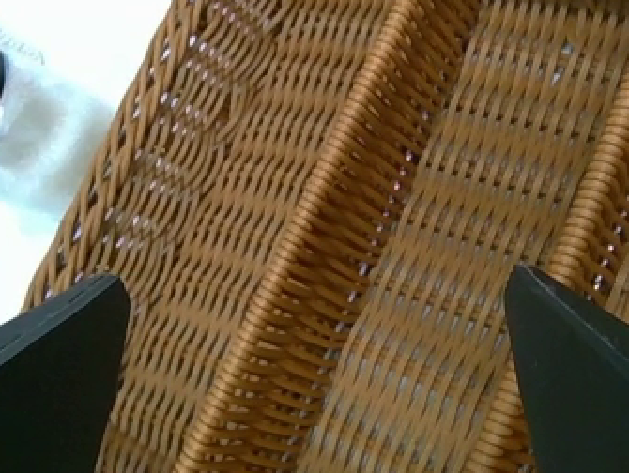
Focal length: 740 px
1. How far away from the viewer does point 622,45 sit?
257 mm
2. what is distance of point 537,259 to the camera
256 mm
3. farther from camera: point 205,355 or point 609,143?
point 205,355
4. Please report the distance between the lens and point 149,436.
311 mm
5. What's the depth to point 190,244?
329 mm
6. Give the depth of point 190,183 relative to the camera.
326 mm
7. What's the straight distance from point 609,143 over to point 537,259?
66 mm
